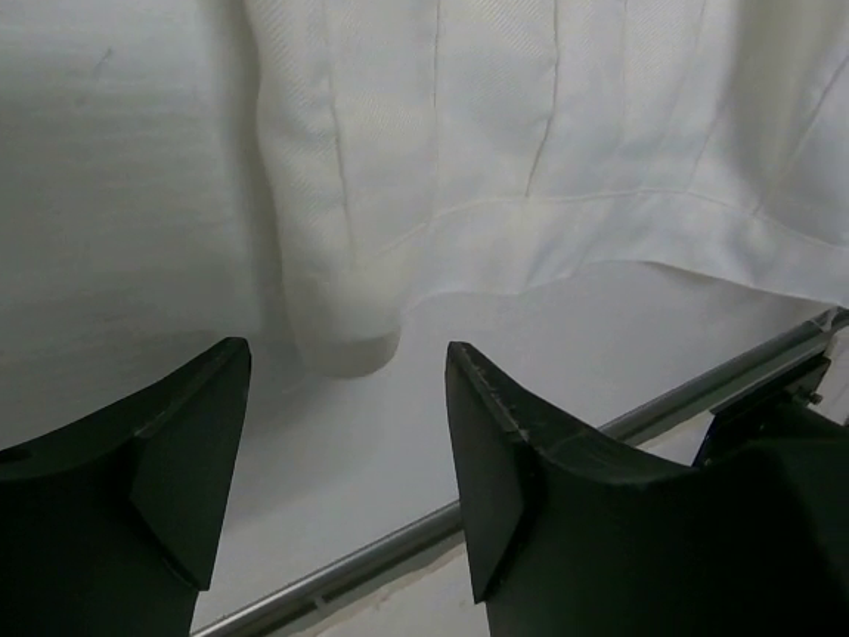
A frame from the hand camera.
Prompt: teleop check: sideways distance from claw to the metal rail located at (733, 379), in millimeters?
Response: right by 258 millimeters

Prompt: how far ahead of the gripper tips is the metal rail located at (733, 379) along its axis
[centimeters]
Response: 12.2 centimeters

